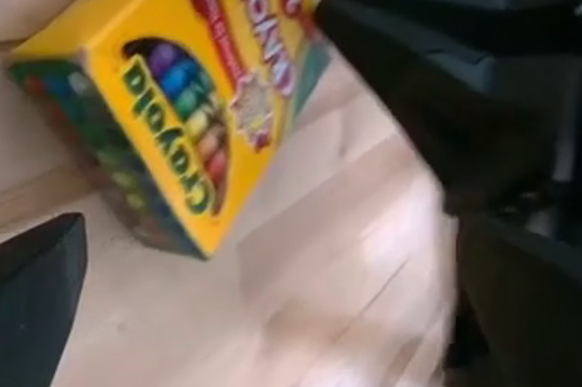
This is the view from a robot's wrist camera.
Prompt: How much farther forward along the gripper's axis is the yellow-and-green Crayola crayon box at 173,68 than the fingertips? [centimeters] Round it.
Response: 4 cm forward.

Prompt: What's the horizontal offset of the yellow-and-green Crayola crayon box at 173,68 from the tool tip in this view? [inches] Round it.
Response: From here, 1 in left.

